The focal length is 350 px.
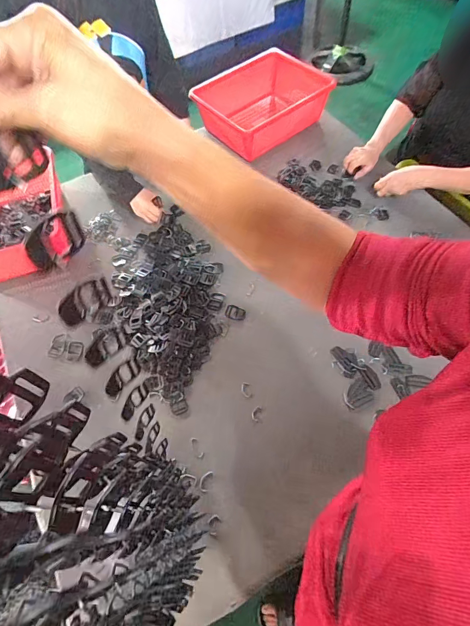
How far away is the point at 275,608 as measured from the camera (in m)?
1.091

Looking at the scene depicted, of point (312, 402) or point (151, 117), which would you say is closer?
point (151, 117)

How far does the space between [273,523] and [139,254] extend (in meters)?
0.756

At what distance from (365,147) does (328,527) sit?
1171mm

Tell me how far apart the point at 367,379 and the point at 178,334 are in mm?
448

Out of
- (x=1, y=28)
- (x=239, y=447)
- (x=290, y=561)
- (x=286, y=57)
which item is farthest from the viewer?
(x=286, y=57)

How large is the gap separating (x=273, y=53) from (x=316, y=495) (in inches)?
58.78

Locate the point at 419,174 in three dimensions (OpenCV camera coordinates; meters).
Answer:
(0.544, -0.408, 1.045)

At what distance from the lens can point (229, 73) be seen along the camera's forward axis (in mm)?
1340

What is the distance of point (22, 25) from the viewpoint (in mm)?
176

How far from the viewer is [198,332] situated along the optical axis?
2.831ft

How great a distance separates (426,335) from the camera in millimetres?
277

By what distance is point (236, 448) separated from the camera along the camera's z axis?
29.64 inches

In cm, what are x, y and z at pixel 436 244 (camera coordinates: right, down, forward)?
(15.1, -5.1, 26.5)

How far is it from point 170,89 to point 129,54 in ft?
0.801

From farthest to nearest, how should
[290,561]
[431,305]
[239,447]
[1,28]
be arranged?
[239,447] → [290,561] → [431,305] → [1,28]

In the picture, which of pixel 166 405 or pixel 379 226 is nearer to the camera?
pixel 166 405

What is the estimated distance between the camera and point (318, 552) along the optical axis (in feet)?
1.353

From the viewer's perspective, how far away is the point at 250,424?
775mm

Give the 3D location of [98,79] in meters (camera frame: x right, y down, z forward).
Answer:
(-0.072, -0.123, 0.187)

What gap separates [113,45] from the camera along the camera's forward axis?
91.0cm

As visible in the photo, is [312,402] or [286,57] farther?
[286,57]

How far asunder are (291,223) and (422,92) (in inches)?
46.40
